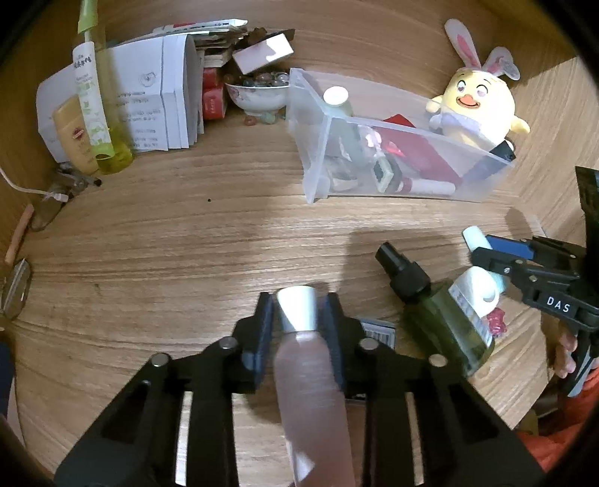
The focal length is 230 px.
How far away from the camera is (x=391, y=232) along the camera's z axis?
7.02 inches

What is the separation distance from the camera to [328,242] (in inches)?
6.47

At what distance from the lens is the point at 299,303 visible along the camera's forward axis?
0.112 meters

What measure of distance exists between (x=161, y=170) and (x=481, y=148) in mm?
466

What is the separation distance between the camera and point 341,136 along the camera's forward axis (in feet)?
0.462

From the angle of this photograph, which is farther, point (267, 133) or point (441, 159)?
point (267, 133)

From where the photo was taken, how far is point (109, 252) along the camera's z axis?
134mm

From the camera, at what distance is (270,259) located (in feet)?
0.493

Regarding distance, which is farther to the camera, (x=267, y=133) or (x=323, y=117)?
(x=267, y=133)

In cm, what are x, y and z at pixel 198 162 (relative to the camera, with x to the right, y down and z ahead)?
(-10.2, -8.1, 20.9)

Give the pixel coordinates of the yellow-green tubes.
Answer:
(94, 112)

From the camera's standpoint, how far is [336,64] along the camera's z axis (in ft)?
0.974

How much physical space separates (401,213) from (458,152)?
0.270 ft

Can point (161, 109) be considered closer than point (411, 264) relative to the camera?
No

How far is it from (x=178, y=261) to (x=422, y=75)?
499 millimetres

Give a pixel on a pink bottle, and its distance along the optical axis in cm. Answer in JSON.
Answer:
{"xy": [311, 378], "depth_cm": 8.2}

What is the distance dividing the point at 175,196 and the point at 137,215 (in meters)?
0.039

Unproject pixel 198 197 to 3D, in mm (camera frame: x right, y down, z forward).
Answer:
(-84, -37, 178)

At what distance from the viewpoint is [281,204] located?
183 mm
